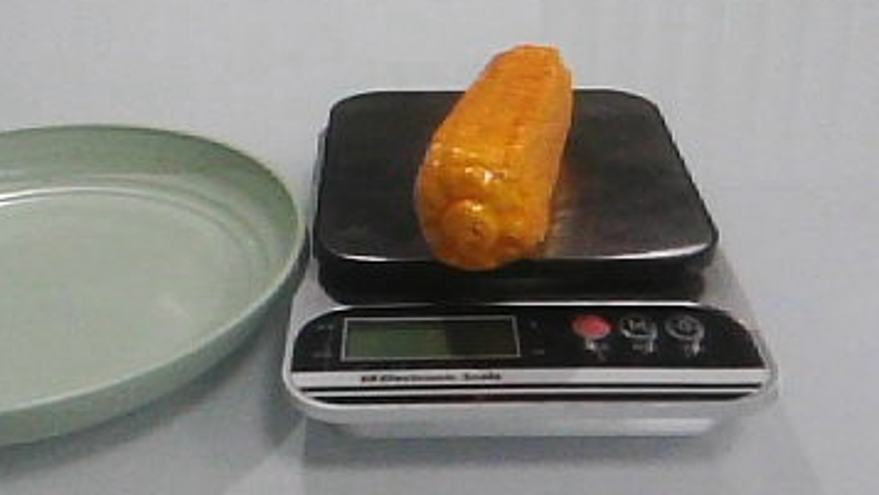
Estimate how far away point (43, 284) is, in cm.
43.9
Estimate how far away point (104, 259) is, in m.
0.46
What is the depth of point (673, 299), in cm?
39.5
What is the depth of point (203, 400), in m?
0.39
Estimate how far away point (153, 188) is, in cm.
49.9
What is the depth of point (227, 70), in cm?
66.3
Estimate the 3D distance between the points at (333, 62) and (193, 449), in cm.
34.3
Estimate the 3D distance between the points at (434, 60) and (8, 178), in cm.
26.3
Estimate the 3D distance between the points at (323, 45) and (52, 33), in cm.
16.5
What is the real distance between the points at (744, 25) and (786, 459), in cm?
40.3
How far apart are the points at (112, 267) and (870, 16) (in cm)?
50.6
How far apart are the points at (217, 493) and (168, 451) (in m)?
0.03
